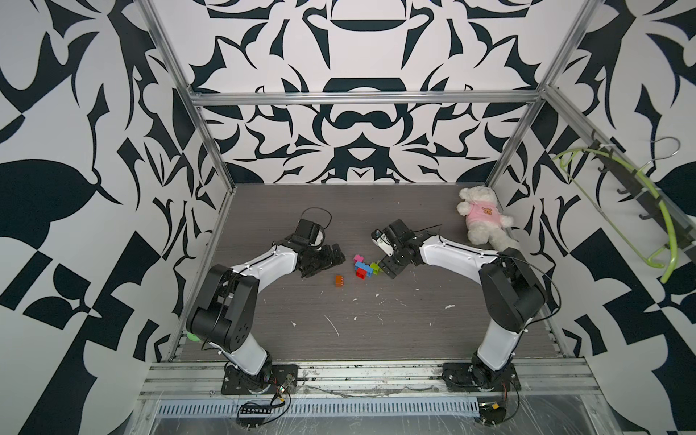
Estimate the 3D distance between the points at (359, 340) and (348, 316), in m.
0.076
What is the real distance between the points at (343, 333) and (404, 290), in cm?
24.2
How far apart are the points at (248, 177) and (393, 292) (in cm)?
79.3
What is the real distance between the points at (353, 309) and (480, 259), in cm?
48.5
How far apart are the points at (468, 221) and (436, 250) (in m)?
0.475
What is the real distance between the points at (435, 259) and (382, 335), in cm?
35.1
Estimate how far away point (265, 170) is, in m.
1.204
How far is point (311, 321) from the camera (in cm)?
85.7
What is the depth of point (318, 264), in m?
0.816
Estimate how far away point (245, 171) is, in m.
1.200
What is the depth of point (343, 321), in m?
0.859
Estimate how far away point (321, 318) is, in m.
0.864
